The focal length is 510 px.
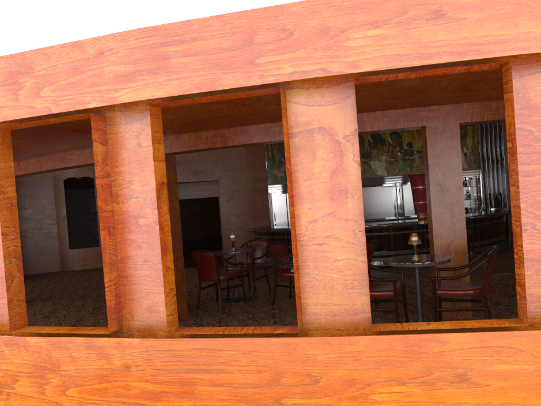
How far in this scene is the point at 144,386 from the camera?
10.5ft

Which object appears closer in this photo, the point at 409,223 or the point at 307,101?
the point at 307,101

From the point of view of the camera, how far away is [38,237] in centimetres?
1278

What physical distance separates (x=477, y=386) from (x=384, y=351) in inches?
20.6

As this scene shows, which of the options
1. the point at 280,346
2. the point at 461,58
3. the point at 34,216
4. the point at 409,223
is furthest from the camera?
the point at 34,216

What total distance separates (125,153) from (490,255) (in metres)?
3.23

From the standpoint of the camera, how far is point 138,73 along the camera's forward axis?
123 inches

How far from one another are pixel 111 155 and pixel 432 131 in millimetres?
3385

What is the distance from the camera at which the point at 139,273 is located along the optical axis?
342cm

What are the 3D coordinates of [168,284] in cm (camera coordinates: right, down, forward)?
(-65, 52, 326)

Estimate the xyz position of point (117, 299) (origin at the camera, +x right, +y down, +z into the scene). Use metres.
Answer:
(-1.03, 0.65, 3.43)

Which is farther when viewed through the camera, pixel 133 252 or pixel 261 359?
pixel 133 252

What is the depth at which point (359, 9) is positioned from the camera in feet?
9.26

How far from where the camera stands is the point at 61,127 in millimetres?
4937

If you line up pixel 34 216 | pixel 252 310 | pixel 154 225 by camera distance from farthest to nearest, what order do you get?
pixel 34 216, pixel 252 310, pixel 154 225

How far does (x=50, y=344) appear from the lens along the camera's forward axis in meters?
3.41

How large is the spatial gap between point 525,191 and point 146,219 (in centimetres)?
234

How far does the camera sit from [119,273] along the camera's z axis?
3466mm

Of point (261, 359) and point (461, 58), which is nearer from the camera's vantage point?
point (461, 58)

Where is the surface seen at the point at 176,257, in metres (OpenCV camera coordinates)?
(-1.15, 0.67, 6.28)

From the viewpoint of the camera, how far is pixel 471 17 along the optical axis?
8.95 feet

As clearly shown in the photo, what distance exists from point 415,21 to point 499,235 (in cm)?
1188

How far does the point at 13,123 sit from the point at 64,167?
340 cm
